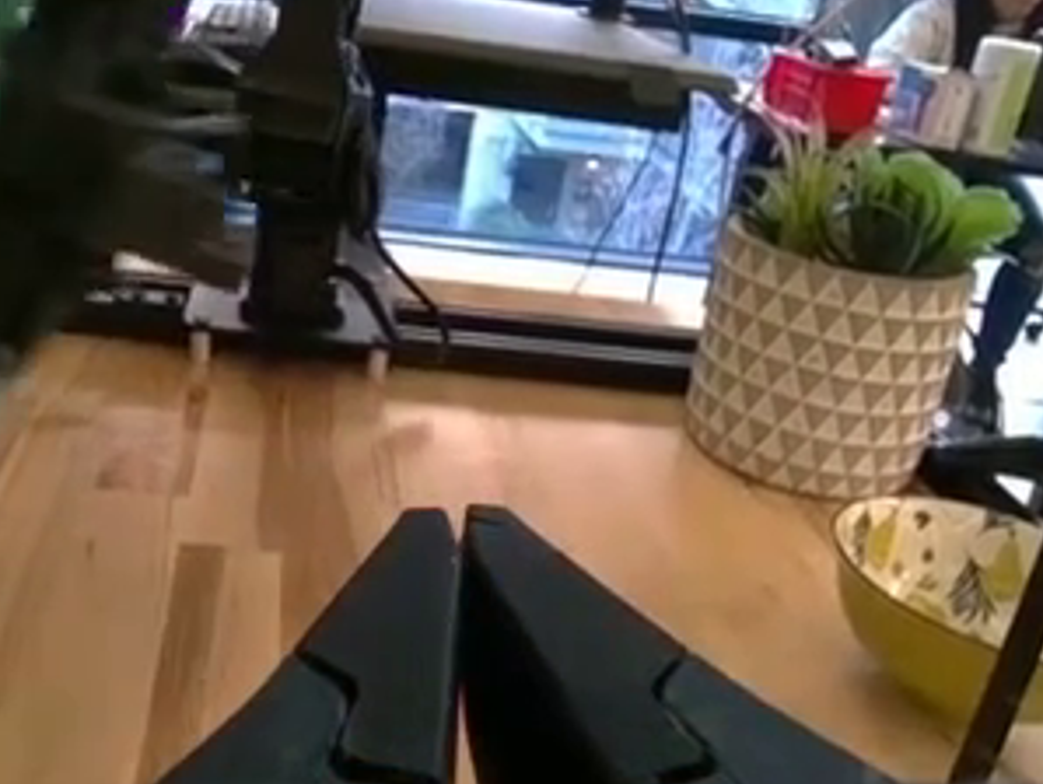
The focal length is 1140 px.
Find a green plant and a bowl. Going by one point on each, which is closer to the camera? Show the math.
Green plant: pixel (869, 211), depth: about 58.4 cm
Bowl: pixel (939, 554), depth: about 49.1 cm
Depths: 49.1 < 58.4
Closer to the camera: bowl
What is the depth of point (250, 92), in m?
0.63
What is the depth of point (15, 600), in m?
0.44
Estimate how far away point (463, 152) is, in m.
3.41
